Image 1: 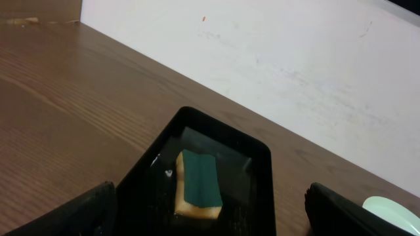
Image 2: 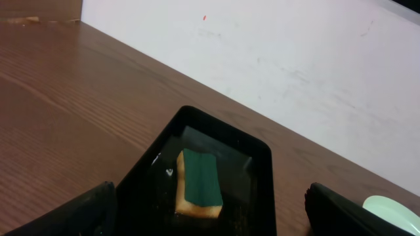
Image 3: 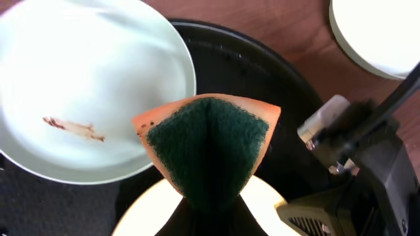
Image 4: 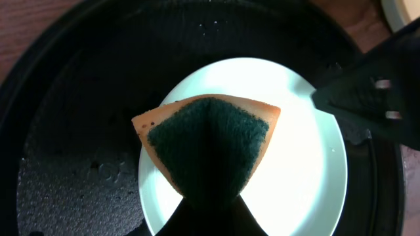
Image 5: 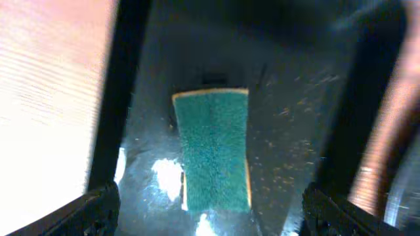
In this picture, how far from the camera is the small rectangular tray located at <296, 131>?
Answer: About 7.3 inches.
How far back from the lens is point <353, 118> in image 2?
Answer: About 21.8 inches.
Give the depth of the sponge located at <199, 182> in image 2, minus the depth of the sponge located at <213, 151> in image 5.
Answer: 4.4 inches.
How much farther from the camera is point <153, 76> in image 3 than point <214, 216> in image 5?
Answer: 1.4 inches.
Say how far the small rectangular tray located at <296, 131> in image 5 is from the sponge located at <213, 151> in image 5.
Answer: About 3.1 inches.
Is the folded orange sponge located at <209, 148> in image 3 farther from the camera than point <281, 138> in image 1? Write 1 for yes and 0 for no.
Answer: 0
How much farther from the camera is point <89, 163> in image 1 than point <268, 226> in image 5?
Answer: 3.0 inches.
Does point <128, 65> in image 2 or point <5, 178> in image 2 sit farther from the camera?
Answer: Point <128, 65> in image 2.
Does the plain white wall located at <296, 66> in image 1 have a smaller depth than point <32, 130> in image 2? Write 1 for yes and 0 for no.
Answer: 0
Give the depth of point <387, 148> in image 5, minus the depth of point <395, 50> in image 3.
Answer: -4.1 inches.
